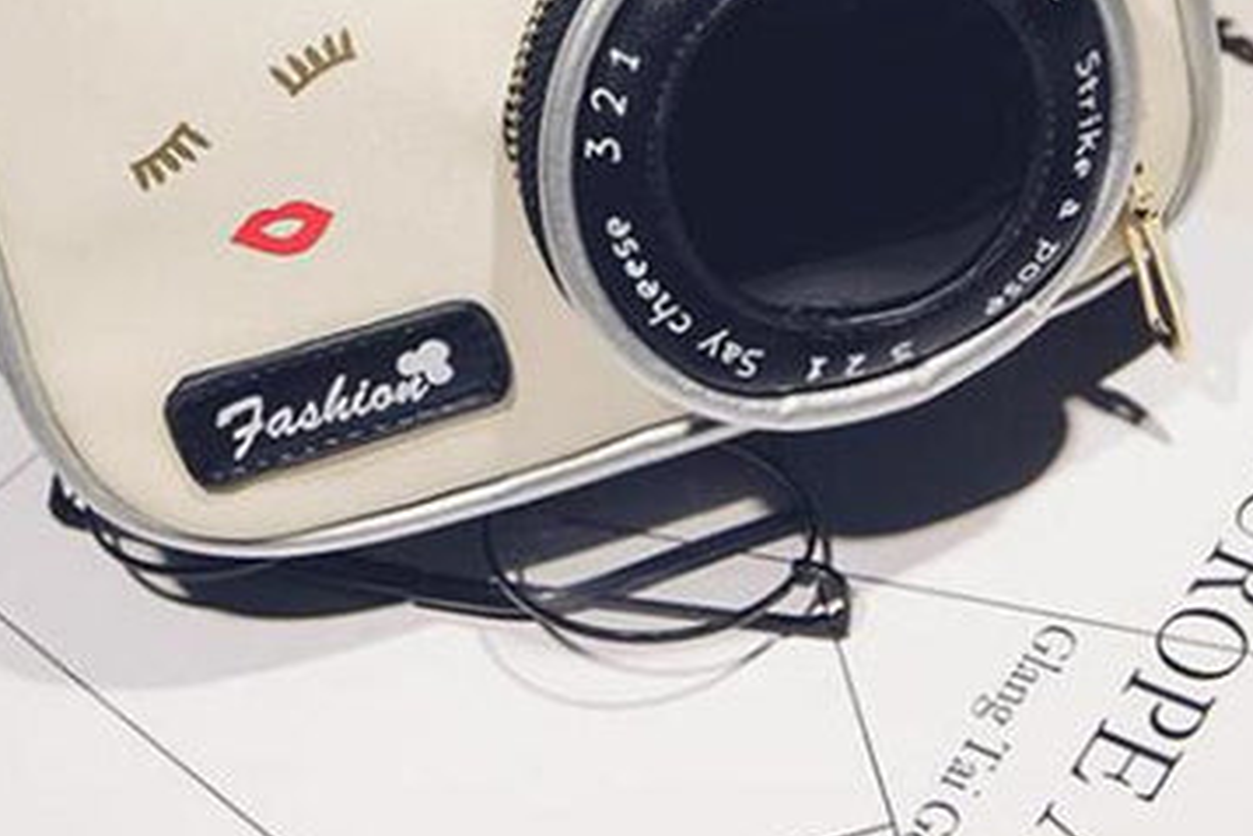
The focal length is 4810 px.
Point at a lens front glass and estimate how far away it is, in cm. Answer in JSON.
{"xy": [852, 134], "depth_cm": 73.1}
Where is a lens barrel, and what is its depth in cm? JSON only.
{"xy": [824, 117], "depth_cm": 73.0}
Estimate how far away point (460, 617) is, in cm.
77.8
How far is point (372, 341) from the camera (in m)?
0.739
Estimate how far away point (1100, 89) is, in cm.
72.2
